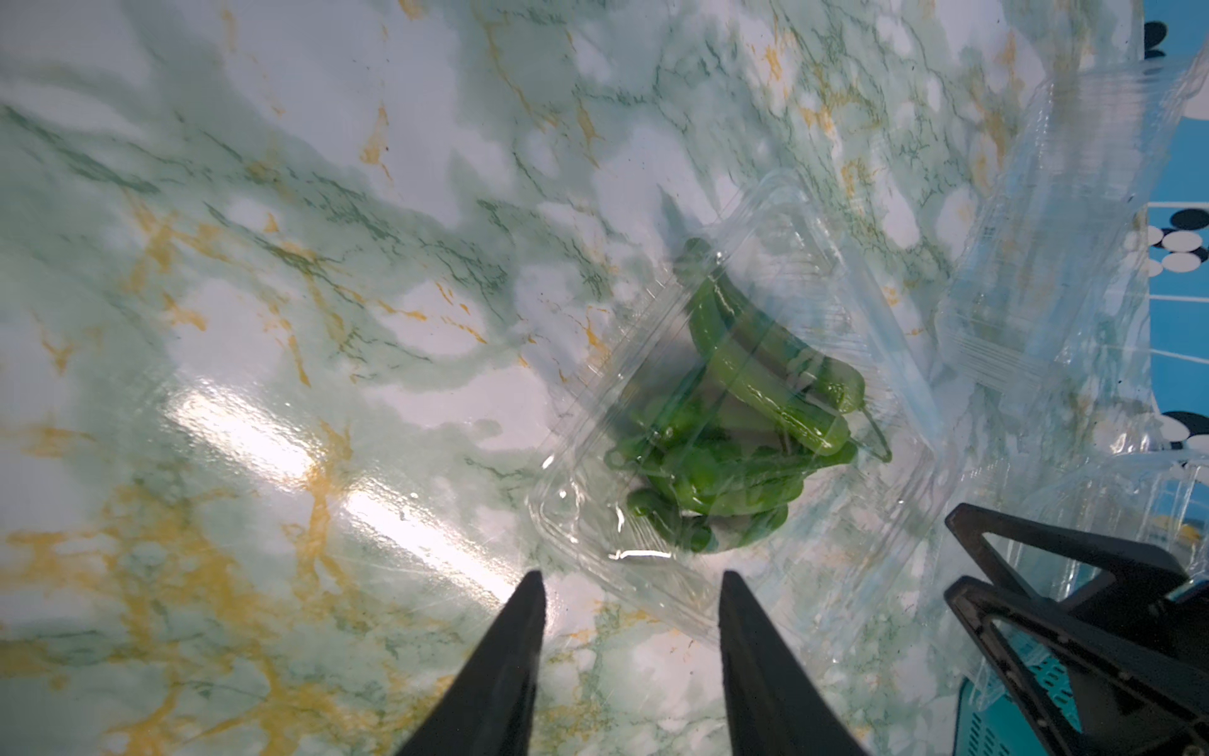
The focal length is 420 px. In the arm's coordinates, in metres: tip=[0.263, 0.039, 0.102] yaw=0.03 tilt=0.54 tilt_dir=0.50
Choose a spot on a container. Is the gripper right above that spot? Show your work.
Container: at (757, 489)
Spot straight below the gripper: (516, 435)
Offset right in the image ≈ 0.099 m
Offset up in the image ≈ -0.031 m
Image right, in the arm's axes = (cos(yaw), sin(yaw)) = (cos(0.03), sin(0.03)) = (1.000, 0.030)
Image up, in the arm's axes = (-sin(yaw), cos(yaw)) = (-0.030, 1.000)
Move = offset right × image right + offset up × image up = 0.099 × (1.000, 0.030) + (-0.031) × (-0.030, 1.000) = (0.100, -0.028) m
New position = tip + move = (0.263, 0.039) + (0.100, -0.028) = (0.363, 0.011) m
Distance to move = √(0.100² + (-0.028)²) = 0.104 m
Lined up (within 0.02 m)? 0.104 ≥ 0.02, so no
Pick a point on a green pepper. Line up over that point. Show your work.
Green pepper: at (812, 421)
Spot straight below the gripper: (516, 435)
Offset right in the image ≈ 0.116 m
Offset up in the image ≈ 0.002 m
Image right, in the arm's axes = (cos(yaw), sin(yaw)) = (cos(0.03), sin(0.03)) = (1.000, 0.030)
Image up, in the arm's axes = (-sin(yaw), cos(yaw)) = (-0.030, 1.000)
Move = offset right × image right + offset up × image up = 0.116 × (1.000, 0.030) + 0.002 × (-0.030, 1.000) = (0.116, 0.005) m
New position = tip + move = (0.263, 0.039) + (0.116, 0.005) = (0.379, 0.044) m
Distance to move = √(0.116² + 0.005²) = 0.116 m
Lined up to begin with (within 0.02 m)? 0.116 ≥ 0.02, so no
